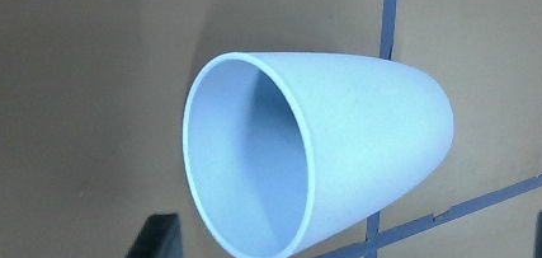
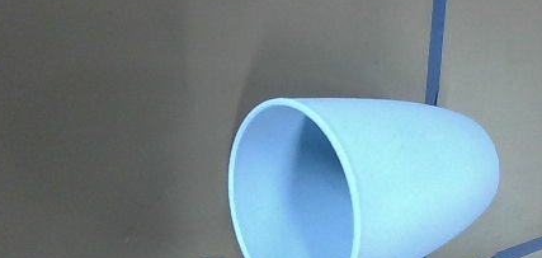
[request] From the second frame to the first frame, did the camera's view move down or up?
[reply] down
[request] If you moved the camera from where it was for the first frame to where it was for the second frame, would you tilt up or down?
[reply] up
